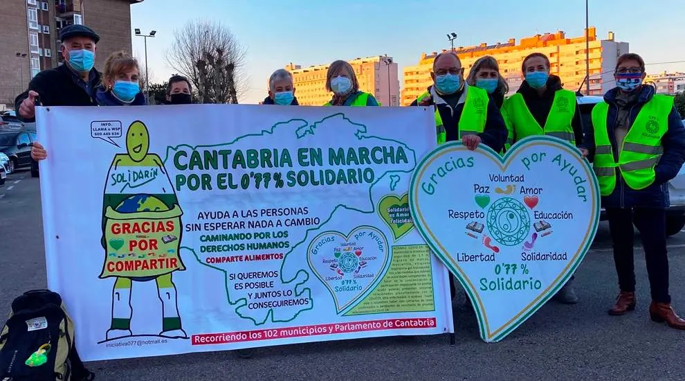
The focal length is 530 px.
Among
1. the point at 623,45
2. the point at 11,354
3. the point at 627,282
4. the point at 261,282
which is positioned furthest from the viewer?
the point at 623,45

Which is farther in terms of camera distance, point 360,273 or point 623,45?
point 623,45

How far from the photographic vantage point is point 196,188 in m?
3.30

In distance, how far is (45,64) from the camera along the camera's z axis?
6341 cm

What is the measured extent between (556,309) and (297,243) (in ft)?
7.51

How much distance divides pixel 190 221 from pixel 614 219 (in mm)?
3105

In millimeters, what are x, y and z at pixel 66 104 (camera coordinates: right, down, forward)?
(-1861, -580, 3582)

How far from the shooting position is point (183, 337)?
329 cm

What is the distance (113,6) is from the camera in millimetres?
71812

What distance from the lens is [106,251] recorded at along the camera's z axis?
3.23 metres

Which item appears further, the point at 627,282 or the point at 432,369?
the point at 627,282

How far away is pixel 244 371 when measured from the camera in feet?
10.6

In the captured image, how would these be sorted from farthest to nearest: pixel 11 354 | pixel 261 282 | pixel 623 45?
1. pixel 623 45
2. pixel 261 282
3. pixel 11 354

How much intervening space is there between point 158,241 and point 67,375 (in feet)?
2.89

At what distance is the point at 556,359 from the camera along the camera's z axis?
3.31 m

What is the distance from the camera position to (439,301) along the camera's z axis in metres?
3.57

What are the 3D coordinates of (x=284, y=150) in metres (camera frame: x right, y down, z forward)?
(-0.37, -0.25, 3.40)

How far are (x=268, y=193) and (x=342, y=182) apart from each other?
49 centimetres

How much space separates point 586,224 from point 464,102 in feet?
3.96

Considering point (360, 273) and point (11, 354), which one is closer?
point (11, 354)

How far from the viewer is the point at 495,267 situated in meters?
3.62

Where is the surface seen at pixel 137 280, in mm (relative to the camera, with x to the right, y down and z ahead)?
(-1256, 553, 3258)

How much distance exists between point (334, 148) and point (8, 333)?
2149mm
